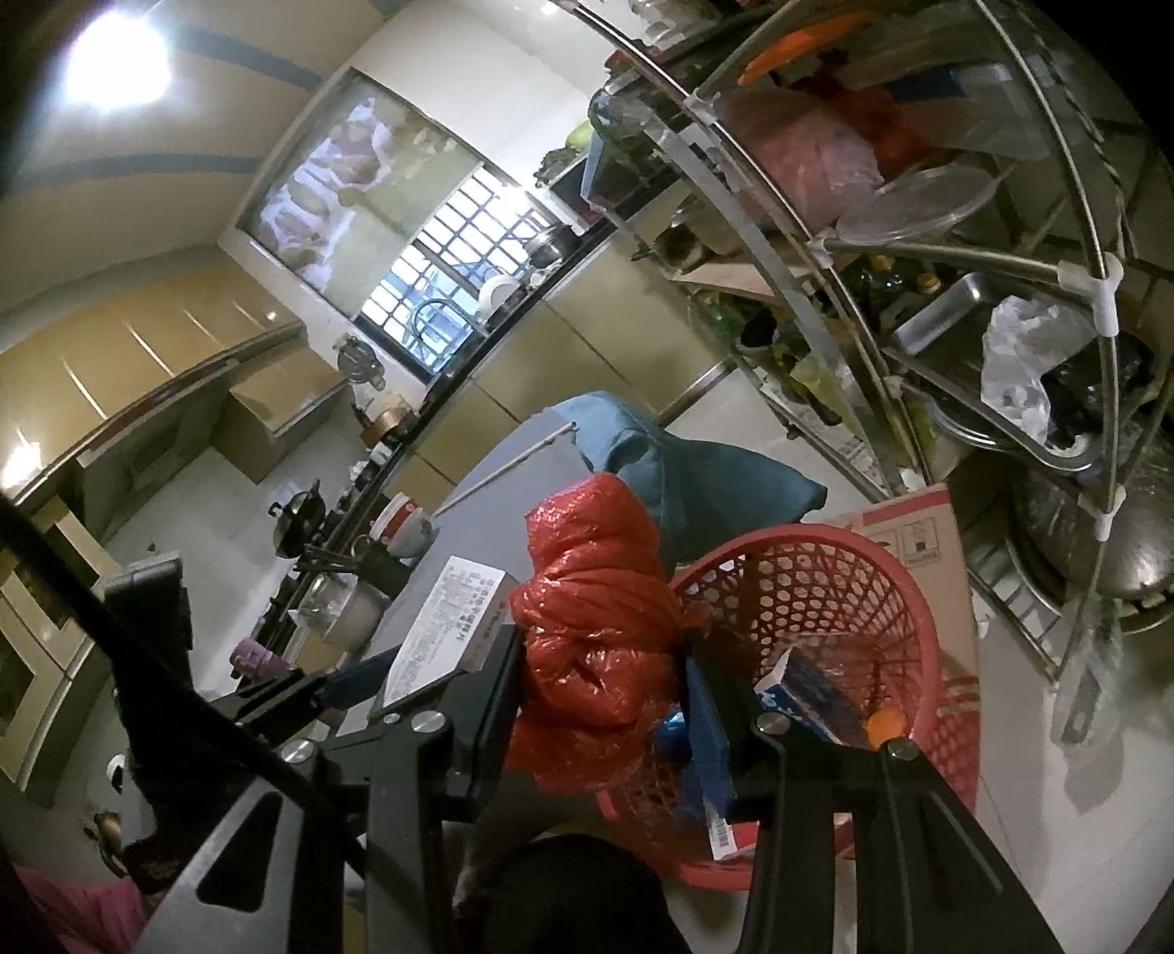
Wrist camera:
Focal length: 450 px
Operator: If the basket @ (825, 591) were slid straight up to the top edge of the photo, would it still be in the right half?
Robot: yes
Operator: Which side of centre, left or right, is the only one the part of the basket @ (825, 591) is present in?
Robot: right
